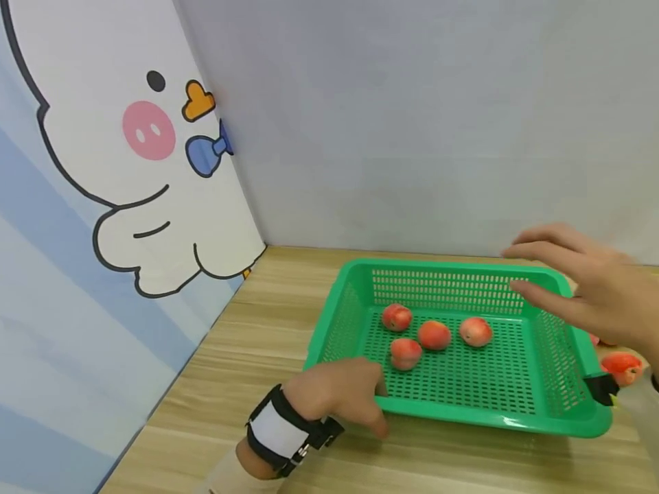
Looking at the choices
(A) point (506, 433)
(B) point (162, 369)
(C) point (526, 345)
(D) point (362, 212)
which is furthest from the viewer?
(D) point (362, 212)

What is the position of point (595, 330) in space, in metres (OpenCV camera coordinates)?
(0.206, 0.072, 0.247)

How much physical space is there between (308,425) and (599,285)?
0.296 m

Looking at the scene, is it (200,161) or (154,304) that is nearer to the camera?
(154,304)

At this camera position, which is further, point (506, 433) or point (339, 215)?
point (339, 215)

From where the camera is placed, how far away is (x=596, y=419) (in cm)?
33.9

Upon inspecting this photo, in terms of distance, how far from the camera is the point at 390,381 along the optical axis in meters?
0.514

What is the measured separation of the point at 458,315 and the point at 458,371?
11.3 centimetres

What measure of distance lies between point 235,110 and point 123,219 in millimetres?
295

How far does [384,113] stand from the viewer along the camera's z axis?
581 mm

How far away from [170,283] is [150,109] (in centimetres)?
28.1

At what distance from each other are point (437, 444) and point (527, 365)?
0.608ft

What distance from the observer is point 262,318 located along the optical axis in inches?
25.71

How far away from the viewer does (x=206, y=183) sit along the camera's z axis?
2.098 feet

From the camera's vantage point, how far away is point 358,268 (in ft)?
1.896

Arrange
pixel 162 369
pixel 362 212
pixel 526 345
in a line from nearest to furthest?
pixel 526 345 < pixel 162 369 < pixel 362 212

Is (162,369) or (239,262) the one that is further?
(239,262)

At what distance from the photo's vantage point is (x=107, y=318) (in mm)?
491

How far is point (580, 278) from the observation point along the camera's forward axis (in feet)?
0.835

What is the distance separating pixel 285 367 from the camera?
573mm

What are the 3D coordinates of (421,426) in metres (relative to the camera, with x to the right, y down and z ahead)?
(0.122, 0.266, 0.454)

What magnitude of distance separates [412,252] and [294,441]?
50.8cm

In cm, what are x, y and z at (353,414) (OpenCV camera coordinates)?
(2.6, 19.4, 36.4)
